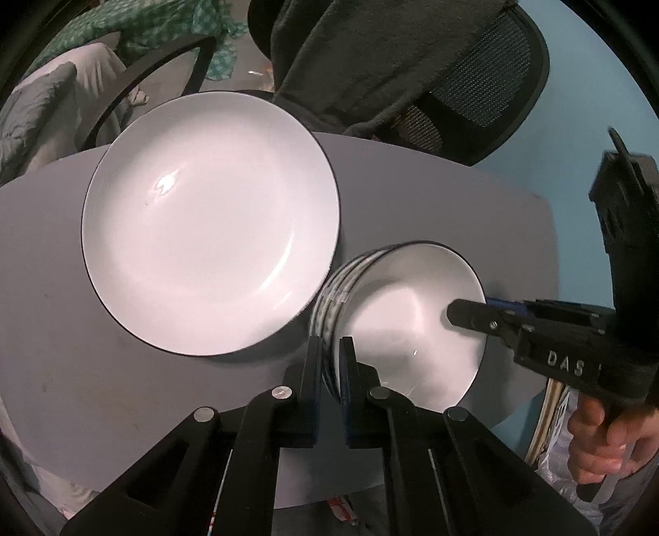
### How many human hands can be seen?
One human hand is visible.

### Tell me how far into the scene the grey table @ column 412, row 198 sits, measured from the camera.
~21.7 cm

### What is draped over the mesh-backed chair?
A dark grey cloth or garment

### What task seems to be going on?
Someone seems to be using a hand-held gripper to handle white dishes on a table.

### Please determine whether the dark garment @ column 371, row 62 is closer to the camera than the point at column 369, row 463. Write 1 for yes and 0 for no.
0

